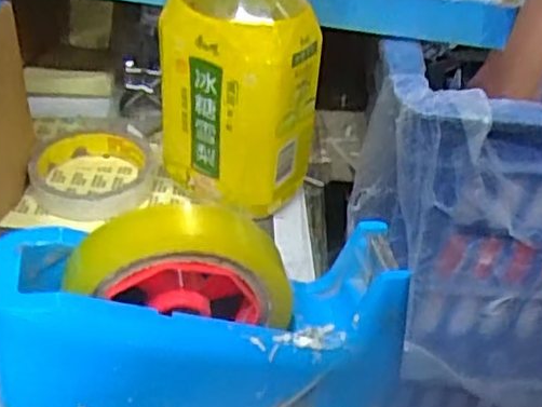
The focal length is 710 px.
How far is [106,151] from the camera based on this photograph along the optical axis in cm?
56.1

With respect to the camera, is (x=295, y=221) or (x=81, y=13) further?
(x=81, y=13)

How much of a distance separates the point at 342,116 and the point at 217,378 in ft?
1.206

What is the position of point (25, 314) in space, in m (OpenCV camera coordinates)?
(-0.100, 0.045, 0.288)

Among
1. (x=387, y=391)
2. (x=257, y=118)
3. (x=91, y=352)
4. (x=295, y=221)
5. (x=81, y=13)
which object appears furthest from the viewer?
(x=81, y=13)

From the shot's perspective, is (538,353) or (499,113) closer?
(499,113)

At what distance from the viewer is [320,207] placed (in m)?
0.547

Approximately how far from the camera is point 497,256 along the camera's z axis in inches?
21.66

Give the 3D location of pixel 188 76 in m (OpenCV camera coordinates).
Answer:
(-0.053, -0.081, 0.466)

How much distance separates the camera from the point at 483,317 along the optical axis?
23.15 inches

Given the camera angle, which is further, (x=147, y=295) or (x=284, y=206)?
(x=284, y=206)

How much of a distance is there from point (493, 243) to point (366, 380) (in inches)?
9.23

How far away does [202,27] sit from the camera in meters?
0.439

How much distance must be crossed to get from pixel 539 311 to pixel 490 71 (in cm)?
24.6

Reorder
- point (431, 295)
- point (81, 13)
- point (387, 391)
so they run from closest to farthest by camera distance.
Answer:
point (387, 391)
point (431, 295)
point (81, 13)

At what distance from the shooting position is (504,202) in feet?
1.689

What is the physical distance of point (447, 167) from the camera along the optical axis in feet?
1.604

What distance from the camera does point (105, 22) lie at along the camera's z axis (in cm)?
65.2

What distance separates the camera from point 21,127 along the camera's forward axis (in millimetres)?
490

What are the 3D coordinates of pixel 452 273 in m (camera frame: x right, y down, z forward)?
(0.144, 0.056, 0.559)

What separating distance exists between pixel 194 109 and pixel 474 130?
0.598ft

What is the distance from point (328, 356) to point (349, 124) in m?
0.334

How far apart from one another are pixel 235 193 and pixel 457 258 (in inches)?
7.19
